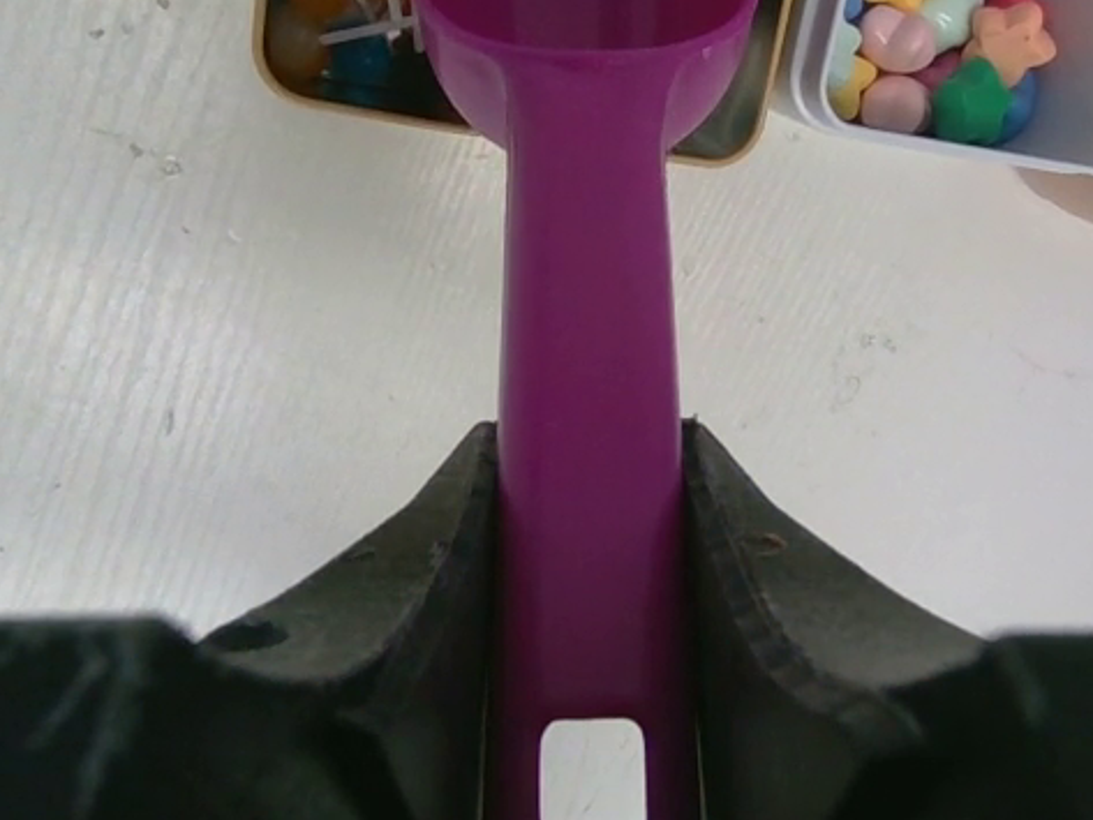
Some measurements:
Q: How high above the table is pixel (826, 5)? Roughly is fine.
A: It's 2 inches up.
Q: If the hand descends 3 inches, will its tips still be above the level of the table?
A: yes
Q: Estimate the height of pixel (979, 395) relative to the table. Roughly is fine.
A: Its height is 0 inches.
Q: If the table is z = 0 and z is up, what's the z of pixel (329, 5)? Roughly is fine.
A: It's 1 inch up.
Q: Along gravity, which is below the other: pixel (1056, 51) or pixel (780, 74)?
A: It's pixel (1056, 51).
